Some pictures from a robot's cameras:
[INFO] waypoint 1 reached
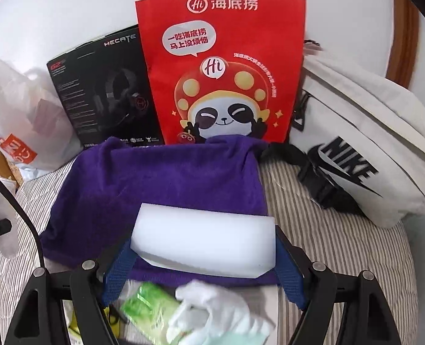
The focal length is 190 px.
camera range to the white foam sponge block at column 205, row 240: 0.091 m.
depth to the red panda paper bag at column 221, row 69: 0.241 m.
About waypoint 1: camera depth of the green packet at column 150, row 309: 0.154 m.
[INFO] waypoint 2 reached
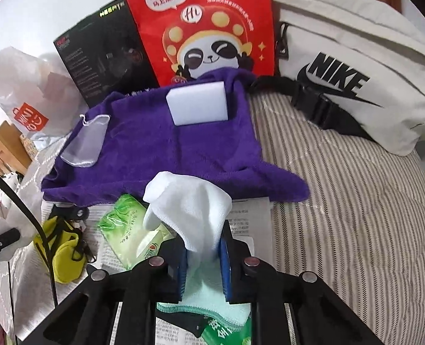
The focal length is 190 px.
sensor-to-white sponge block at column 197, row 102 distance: 0.246 m.
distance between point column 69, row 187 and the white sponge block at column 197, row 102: 0.214 m.
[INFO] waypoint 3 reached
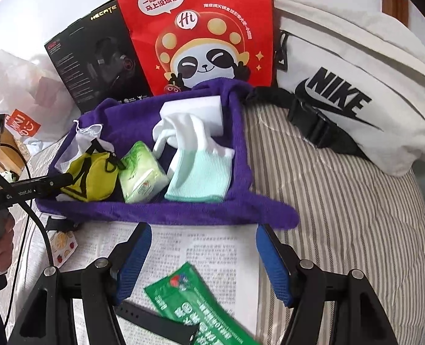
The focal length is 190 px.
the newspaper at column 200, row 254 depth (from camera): 0.173 m.
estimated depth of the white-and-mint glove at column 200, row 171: 0.207 m.
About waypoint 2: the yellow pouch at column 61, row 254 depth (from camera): 0.147 m.
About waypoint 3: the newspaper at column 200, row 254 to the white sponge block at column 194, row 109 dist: 0.172 m.
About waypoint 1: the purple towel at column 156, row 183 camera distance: 0.296 m.
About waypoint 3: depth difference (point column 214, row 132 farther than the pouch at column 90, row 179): 0.060 m.
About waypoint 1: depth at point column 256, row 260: 0.089 m.
